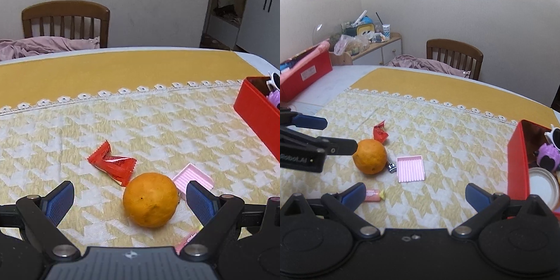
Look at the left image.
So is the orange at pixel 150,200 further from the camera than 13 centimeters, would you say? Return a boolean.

true

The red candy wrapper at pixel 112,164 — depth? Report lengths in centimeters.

25 centimeters

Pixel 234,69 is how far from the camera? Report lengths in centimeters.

52 centimeters

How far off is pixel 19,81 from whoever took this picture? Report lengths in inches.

15 inches

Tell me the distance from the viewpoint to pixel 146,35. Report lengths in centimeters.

122 centimeters

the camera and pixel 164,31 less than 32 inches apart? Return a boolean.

false

